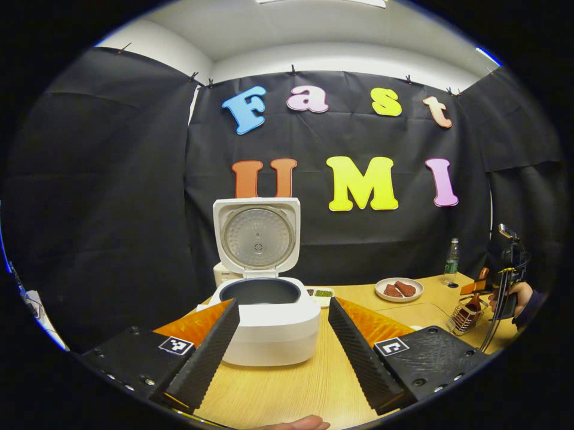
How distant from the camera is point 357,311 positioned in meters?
0.11

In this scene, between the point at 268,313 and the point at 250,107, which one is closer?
the point at 268,313

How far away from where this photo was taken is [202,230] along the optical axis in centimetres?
87.1

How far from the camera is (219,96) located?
88.8cm

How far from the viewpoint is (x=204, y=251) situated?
871 mm

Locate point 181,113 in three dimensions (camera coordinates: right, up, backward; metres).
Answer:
(-0.583, 0.633, -0.787)

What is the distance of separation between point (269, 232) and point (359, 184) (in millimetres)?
578

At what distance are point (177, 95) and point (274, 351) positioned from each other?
1.28 metres

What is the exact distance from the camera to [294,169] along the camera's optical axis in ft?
2.89

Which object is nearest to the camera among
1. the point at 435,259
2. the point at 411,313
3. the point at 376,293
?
the point at 411,313

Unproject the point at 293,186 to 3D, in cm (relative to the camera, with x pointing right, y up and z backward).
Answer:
(3.2, 15.1, -88.0)

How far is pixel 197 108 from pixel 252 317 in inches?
47.53

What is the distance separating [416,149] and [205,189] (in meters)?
1.12

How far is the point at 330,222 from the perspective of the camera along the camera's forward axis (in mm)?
858

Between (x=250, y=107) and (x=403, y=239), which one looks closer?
(x=403, y=239)

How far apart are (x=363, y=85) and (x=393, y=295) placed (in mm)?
1250

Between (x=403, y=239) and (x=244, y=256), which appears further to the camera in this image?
(x=403, y=239)

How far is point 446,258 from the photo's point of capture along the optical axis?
2.503ft

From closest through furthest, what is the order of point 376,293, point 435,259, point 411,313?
point 411,313 < point 376,293 < point 435,259

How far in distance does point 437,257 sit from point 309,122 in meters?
1.07

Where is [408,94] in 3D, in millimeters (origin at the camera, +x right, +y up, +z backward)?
(760, 882, -777)

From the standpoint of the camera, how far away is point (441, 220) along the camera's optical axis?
75.7 centimetres

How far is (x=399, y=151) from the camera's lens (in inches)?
32.34
